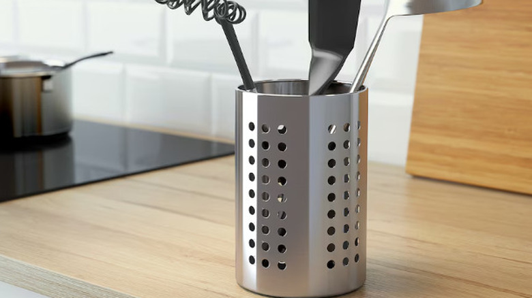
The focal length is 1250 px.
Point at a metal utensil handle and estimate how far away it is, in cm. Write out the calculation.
Pixel: (369, 57)
Edges: (352, 92), (387, 16)
Span in the image = sqrt((387 - 352)^2 + (92 - 16)^2) = 84 px
Physical span: about 7.7 cm
Distance = focal length * physical span / span in the image = 1250 * 7.7 / 84 = 114.6 cm
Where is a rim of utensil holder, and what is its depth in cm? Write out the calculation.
Pixel: (303, 95)
Edges: (236, 88), (367, 88)
Span in the image = 367 - 236 = 131 px
Physical span: about 12.3 cm
Distance = focal length * physical span / span in the image = 1250 * 12.3 / 131 = 117.4 cm
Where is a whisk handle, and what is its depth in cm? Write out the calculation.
Pixel: (237, 54)
Edges: (224, 20), (251, 89)
Span in the image = sqrt((251 - 224)^2 + (89 - 20)^2) = 74 px
Physical span: about 6.8 cm
Distance = focal length * physical span / span in the image = 1250 * 6.8 / 74 = 114.9 cm
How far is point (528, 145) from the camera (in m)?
1.487
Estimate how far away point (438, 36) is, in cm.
155.6
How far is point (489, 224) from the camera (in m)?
1.367
